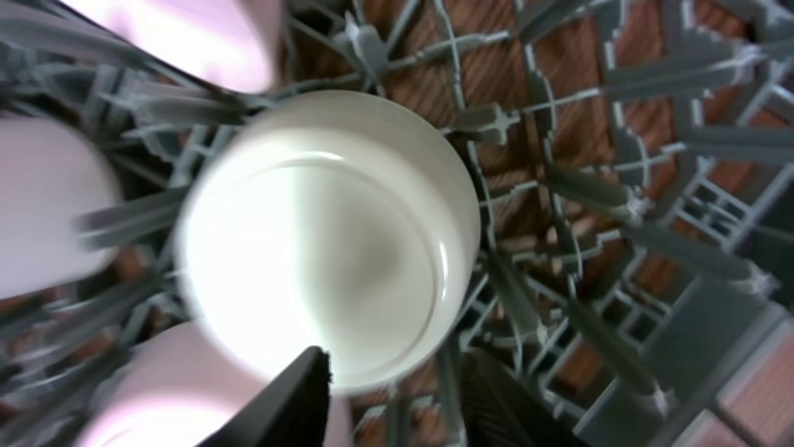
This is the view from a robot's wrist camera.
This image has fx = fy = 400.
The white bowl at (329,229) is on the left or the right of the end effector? Left
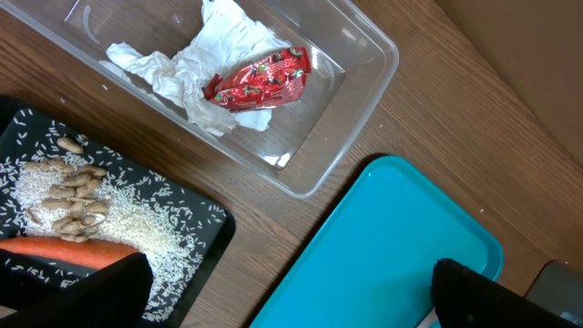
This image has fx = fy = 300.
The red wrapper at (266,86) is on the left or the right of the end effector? Left
